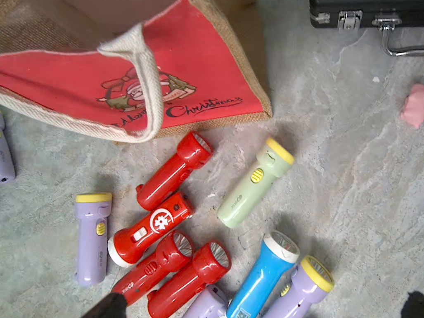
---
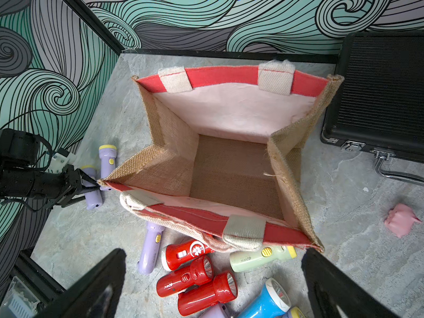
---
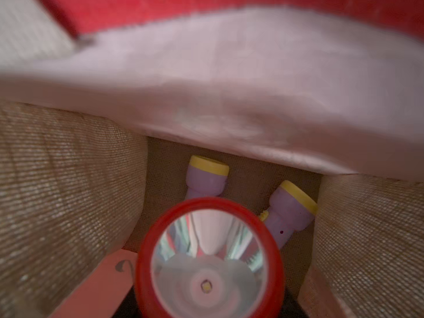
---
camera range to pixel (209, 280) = 68 mm
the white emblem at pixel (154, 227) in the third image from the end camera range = 401 mm
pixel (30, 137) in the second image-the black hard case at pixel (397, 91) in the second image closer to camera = The black hard case at pixel (397, 91) in the second image
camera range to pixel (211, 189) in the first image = 408 mm
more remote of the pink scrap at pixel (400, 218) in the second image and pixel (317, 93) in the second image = The pink scrap at pixel (400, 218) in the second image
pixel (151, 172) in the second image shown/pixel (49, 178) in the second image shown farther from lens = Pixel (49, 178) in the second image shown
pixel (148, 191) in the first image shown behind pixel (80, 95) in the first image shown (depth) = 107 mm
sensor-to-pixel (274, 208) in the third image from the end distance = 373 mm
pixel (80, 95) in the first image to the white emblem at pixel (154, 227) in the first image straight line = 185 mm
